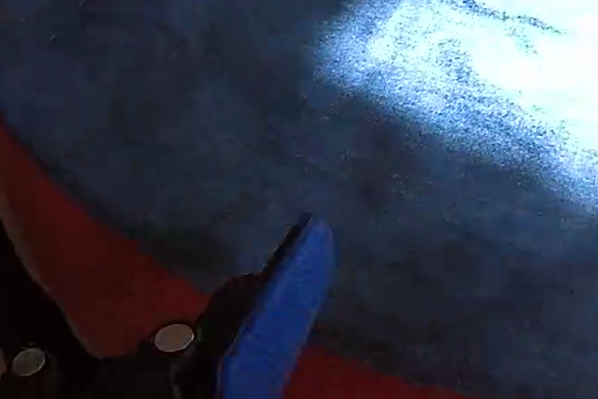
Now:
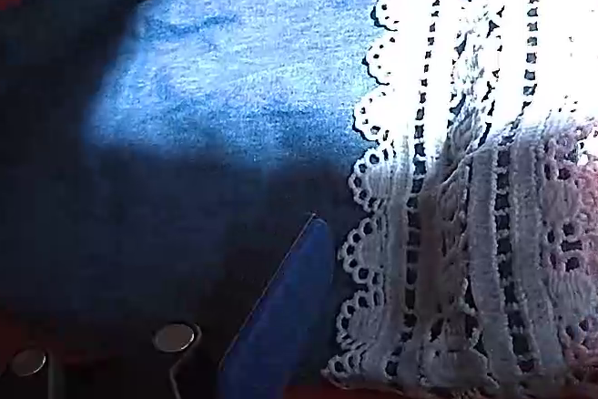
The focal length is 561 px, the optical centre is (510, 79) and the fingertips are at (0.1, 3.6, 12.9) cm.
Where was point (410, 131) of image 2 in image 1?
out of view
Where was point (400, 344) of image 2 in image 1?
out of view
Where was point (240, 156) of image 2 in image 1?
[565, 187]
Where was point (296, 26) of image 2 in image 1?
out of view
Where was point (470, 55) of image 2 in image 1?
out of view
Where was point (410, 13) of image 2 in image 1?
out of view
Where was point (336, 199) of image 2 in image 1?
out of view
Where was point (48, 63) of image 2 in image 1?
out of view
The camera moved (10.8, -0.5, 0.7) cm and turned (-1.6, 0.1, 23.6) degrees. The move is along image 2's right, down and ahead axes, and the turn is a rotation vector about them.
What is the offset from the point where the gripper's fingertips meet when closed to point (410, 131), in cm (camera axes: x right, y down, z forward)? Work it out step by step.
In image 1: out of view, so can't triangulate
Depth ≈ 14.3 cm
Right of the camera = (x - centre x) × depth / focal length = (410 - 510) × 14.3 / 561 = -2.5 cm
Down from the camera = (y - centre y) × depth / focal length = (131 - 79) × 14.3 / 561 = 1.3 cm
Offset = (right, down, depth) - fingertips = (-2.5, 1.3, 14.3) - (0.1, 3.6, 12.9) = (-2.6, -2.3, 1.4) cm
Would the fingertips close on that exact spot? no
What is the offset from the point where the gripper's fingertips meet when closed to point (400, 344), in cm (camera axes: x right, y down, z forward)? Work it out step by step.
In image 1: out of view, so can't triangulate
Depth ≈ 11.1 cm
Right of the camera ≈ -2.4 cm
Down from the camera ≈ 5.8 cm
Offset = (right, down, depth) - fingertips = (-2.4, 5.8, 11.1) - (0.1, 3.6, 12.9) = (-2.5, 2.2, -1.8) cm
Would the fingertips close on that exact spot? maybe
